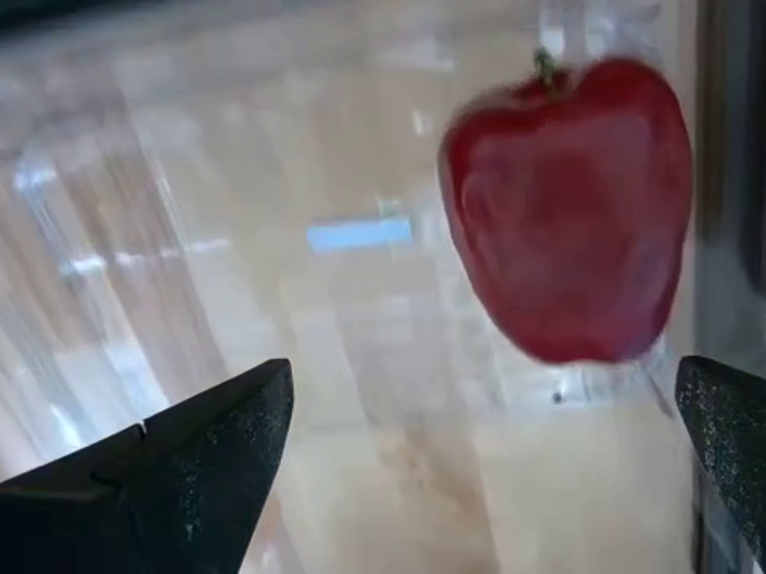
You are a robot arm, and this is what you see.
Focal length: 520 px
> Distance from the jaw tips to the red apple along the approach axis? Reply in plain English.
About 2.8 cm, forward only.
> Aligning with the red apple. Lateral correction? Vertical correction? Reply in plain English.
2.2 cm to the right and 3.1 cm up.
